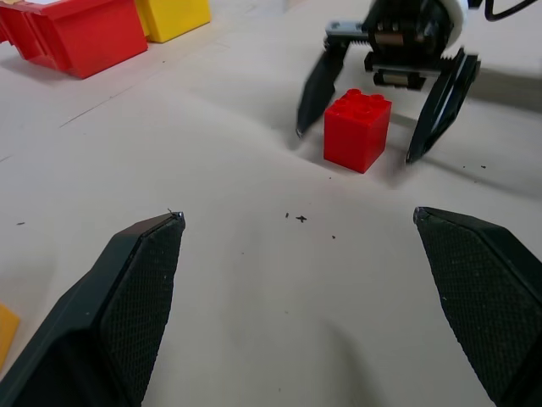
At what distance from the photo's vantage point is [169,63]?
1.286 feet

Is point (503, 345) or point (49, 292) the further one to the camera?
point (49, 292)

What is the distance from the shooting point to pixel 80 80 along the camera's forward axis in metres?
0.374

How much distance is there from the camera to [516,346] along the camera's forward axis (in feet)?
0.203

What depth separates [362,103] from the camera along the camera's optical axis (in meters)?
0.204

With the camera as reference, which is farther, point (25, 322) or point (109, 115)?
point (109, 115)

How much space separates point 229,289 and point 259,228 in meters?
0.043

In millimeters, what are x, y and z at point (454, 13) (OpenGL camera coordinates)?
(111, 115, -199)

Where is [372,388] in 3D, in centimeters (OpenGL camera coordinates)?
(3.8, -7.0, -12.5)

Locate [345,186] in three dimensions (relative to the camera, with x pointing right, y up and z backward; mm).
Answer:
(47, 11, -211)

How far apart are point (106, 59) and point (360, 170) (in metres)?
0.330

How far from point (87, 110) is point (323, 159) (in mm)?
242

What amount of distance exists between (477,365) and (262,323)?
93 millimetres

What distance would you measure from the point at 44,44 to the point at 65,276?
29.3 centimetres

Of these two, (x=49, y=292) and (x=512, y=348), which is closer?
(x=512, y=348)

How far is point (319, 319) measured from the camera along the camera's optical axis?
0.488 ft

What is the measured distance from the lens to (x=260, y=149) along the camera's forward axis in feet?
0.813

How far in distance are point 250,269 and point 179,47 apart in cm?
36.4

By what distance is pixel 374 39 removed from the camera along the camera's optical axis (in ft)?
0.709

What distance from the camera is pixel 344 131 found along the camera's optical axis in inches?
7.99

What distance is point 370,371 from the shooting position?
0.130 m

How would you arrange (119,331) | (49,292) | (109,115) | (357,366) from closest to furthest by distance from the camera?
(119,331) → (357,366) → (49,292) → (109,115)

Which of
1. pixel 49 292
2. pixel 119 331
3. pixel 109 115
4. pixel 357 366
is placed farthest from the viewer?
pixel 109 115
